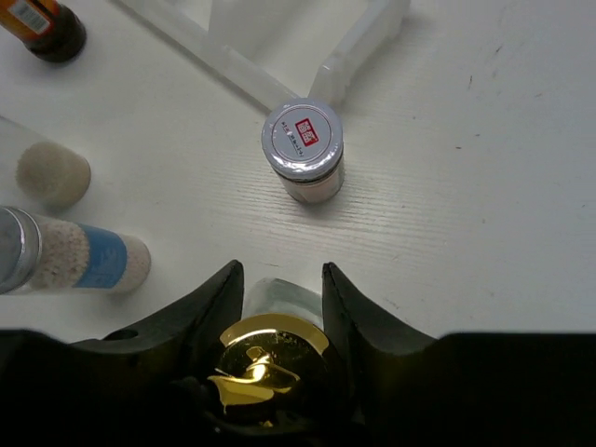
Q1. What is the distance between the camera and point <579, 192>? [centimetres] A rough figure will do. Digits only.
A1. 33

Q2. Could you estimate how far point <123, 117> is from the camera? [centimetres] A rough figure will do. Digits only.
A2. 40

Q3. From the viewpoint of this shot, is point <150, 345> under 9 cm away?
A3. Yes

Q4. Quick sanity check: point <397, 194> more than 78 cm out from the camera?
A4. No

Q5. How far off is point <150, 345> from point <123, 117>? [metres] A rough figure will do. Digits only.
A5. 0.40

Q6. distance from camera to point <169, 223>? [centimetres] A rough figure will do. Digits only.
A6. 37

